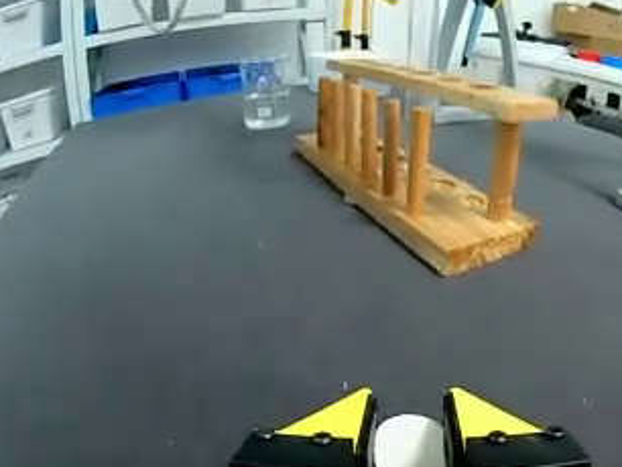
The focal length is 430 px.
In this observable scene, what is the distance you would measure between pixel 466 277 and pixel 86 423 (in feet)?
0.608

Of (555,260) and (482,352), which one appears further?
(555,260)

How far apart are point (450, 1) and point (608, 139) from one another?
263 mm

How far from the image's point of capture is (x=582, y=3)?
2818 millimetres

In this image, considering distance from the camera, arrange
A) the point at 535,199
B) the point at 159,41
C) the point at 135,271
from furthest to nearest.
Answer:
the point at 159,41
the point at 535,199
the point at 135,271

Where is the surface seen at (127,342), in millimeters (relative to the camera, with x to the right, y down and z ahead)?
(-86, 47, 178)

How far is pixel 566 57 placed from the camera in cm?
185.9

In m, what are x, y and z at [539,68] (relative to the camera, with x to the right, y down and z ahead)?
(1.167, -0.902, 1.915)

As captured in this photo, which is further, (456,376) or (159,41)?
(159,41)

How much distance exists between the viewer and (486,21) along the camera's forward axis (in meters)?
2.667

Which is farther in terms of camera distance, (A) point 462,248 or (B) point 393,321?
(A) point 462,248

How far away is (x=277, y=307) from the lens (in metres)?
0.193

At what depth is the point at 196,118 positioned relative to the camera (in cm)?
60.2

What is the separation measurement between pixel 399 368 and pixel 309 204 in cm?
16.1

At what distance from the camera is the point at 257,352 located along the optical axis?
0.552 feet

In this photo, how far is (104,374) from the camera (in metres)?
0.160

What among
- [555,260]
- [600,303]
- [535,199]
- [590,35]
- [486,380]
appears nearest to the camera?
[486,380]

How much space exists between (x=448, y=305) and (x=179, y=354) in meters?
0.119

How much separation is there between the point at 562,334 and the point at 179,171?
0.334 metres

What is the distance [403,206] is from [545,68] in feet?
7.031

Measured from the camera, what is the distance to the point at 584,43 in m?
2.664

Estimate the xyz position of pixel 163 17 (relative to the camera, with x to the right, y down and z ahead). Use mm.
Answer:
(-695, -923, 1638)

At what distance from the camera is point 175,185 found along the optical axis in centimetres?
34.9
